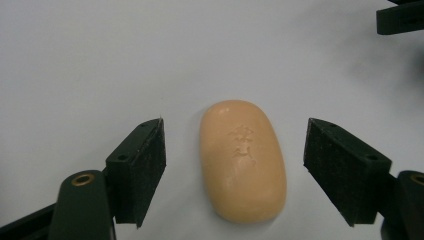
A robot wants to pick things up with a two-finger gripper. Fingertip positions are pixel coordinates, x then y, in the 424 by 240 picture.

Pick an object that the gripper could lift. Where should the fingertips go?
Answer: [[184, 163], [290, 153]]

